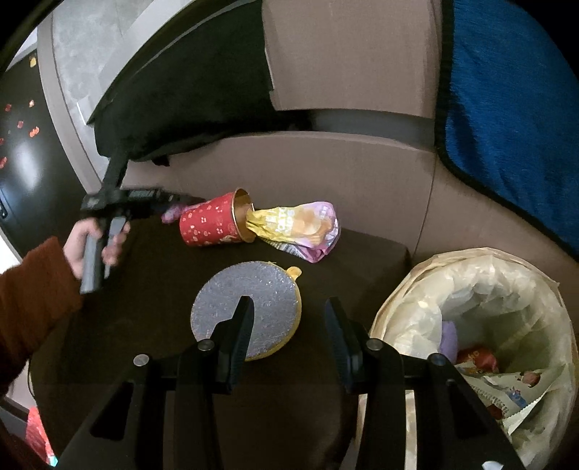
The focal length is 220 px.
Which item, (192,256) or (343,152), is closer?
(343,152)

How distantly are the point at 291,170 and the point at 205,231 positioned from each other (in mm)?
122

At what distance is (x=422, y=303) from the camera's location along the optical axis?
152 mm

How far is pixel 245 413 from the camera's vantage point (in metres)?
0.138

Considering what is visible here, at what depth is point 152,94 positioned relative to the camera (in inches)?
8.75

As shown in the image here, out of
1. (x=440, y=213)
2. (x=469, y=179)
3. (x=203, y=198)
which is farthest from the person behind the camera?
(x=203, y=198)

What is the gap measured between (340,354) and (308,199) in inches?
8.23

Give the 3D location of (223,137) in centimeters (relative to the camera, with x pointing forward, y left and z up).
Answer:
(25.8, 8.4, 14.1)

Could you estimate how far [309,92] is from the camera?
166 mm

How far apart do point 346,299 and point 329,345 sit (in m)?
0.047

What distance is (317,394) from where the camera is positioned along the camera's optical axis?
0.142 metres

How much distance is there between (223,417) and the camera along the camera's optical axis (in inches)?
5.35

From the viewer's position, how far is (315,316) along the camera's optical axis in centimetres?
19.2

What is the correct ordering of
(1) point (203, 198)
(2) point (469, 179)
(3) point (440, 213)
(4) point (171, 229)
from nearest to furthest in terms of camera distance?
(2) point (469, 179), (3) point (440, 213), (4) point (171, 229), (1) point (203, 198)

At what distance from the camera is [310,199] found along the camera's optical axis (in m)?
0.264

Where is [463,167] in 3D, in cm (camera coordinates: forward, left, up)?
(12.9, -14.0, 6.3)

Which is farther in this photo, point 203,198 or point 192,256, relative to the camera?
point 203,198

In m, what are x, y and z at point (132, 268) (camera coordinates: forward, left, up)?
(0.281, 0.239, -0.036)

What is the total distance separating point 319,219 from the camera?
23.8 cm

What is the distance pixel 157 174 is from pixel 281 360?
0.478m

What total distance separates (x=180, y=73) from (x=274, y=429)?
371 mm

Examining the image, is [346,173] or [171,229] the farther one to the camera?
[171,229]

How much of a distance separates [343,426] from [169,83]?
0.401m
